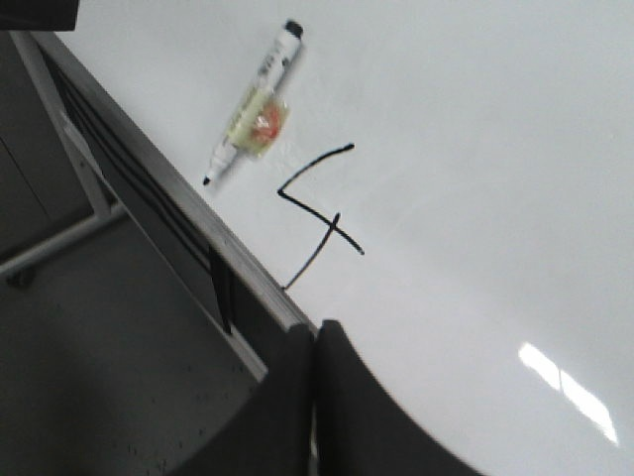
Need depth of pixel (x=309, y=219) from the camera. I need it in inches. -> approx. 13.5 inches
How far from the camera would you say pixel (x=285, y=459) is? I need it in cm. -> approx. 6.3 centimeters
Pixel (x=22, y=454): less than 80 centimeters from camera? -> no
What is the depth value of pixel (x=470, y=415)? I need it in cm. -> approx. 28.6 centimeters
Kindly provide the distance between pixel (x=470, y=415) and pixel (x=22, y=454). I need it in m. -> approx. 1.127 meters
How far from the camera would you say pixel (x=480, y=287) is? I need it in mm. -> approx. 287 millimeters
